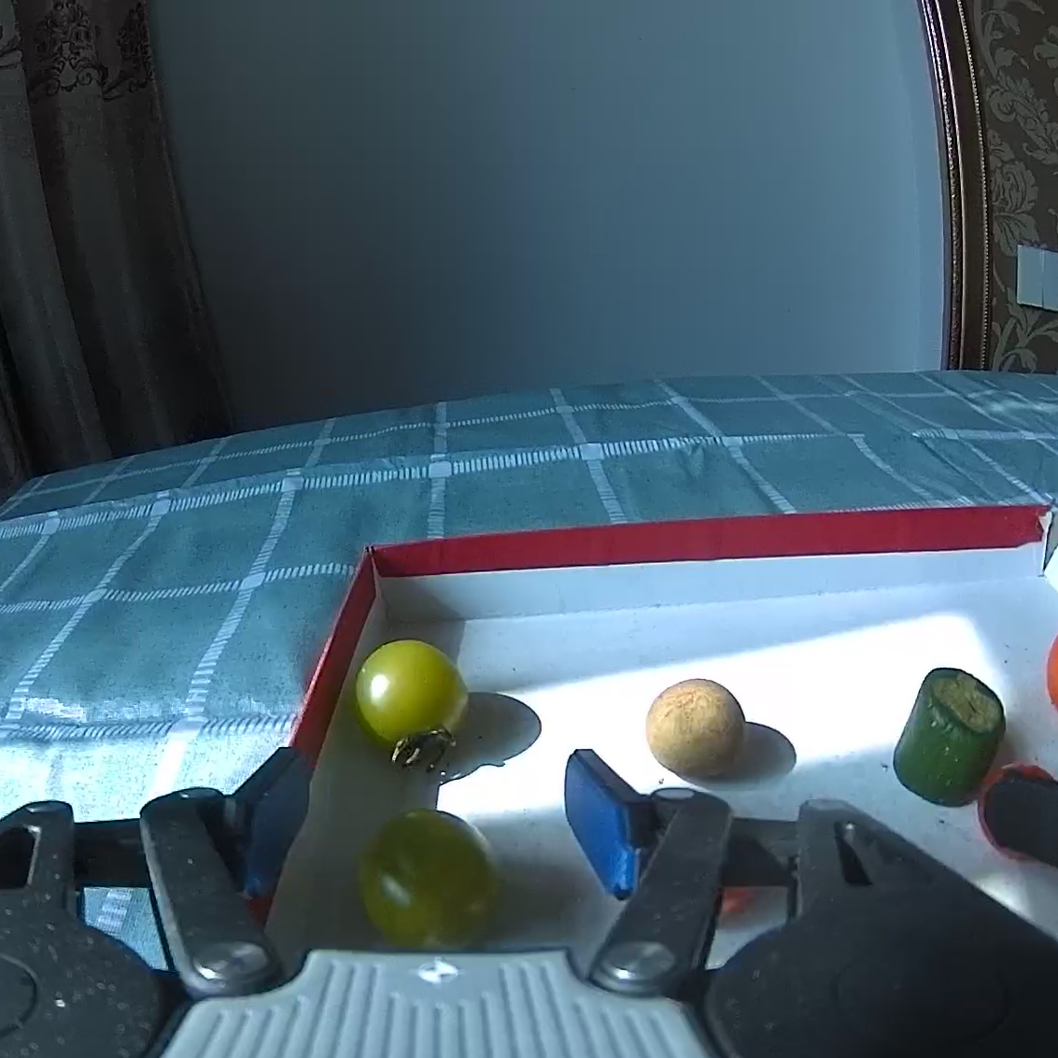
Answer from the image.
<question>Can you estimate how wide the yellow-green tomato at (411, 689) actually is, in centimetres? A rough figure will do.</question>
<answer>about 3cm</answer>
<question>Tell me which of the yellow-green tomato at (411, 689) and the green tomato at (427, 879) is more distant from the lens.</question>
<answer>the yellow-green tomato</answer>
